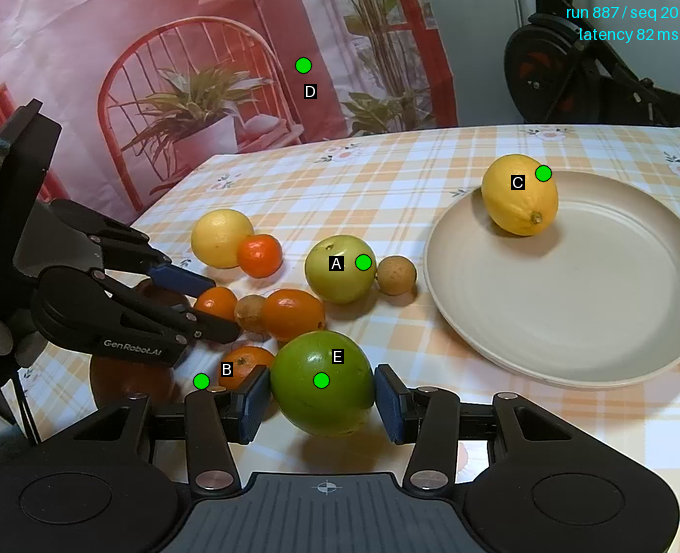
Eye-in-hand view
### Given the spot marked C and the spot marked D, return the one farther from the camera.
The farther one is the spot marked D.

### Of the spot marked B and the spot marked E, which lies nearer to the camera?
The spot marked E.

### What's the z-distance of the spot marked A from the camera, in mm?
The camera is 234 millimetres from the spot marked A.

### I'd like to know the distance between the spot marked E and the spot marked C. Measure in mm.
My estimate is 199 millimetres.

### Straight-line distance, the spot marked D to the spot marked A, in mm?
Looks like 705 millimetres.

